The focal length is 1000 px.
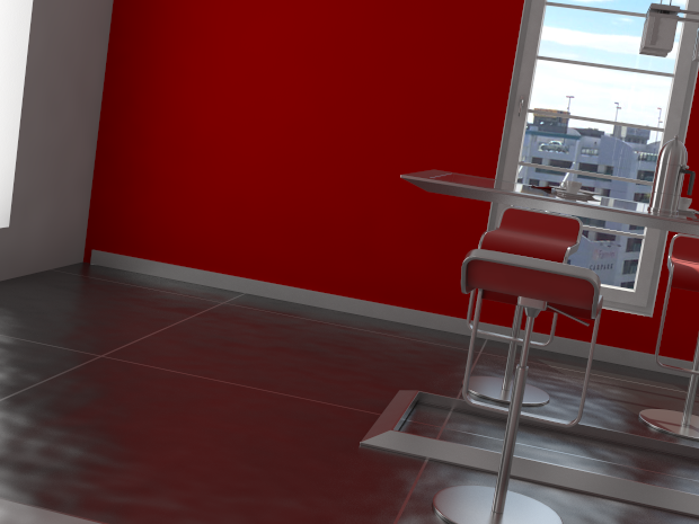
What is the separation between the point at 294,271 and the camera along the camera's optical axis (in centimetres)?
610

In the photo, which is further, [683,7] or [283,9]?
[283,9]

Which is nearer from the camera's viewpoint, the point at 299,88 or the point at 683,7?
the point at 683,7

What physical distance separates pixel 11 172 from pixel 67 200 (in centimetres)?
63

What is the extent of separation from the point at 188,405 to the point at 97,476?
0.82 meters

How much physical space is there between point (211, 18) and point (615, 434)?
137 inches

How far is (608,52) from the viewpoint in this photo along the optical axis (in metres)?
5.65

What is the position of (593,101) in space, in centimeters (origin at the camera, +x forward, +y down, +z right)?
(570, -92, 140)

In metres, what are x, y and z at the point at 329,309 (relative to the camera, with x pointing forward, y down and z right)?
(6.05, 0.29, -0.12)

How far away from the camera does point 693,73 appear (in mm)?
5566

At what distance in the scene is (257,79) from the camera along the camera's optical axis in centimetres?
601

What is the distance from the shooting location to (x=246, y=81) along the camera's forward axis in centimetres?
603

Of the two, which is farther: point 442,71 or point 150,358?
point 442,71

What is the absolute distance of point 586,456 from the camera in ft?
12.9

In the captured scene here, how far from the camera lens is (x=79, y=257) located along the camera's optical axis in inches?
250

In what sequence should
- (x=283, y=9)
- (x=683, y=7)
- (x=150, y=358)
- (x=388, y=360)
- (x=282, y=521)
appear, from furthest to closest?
(x=283, y=9) → (x=683, y=7) → (x=388, y=360) → (x=150, y=358) → (x=282, y=521)

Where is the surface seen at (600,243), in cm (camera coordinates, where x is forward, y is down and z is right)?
(578, -11, 146)

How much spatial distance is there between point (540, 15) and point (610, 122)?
0.74m

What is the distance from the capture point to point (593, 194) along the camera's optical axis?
394 centimetres

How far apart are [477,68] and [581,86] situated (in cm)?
61

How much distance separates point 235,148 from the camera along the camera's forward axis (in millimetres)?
6093

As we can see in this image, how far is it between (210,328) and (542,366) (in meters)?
1.78

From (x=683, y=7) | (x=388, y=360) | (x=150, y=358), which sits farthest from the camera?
(x=683, y=7)
